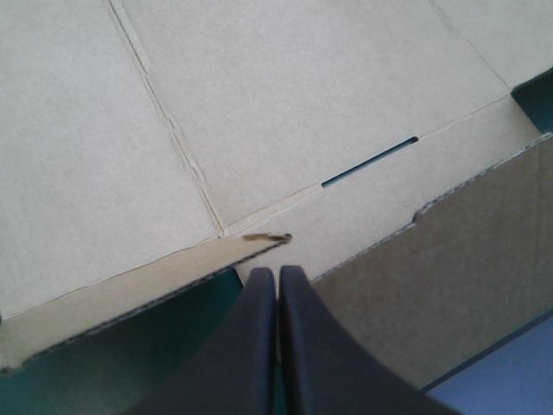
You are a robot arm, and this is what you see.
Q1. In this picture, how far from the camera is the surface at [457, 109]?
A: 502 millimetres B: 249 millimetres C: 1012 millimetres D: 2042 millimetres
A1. B

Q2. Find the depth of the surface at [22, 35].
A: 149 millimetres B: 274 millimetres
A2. B

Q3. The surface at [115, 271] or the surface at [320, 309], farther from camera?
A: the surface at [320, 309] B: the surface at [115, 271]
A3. B

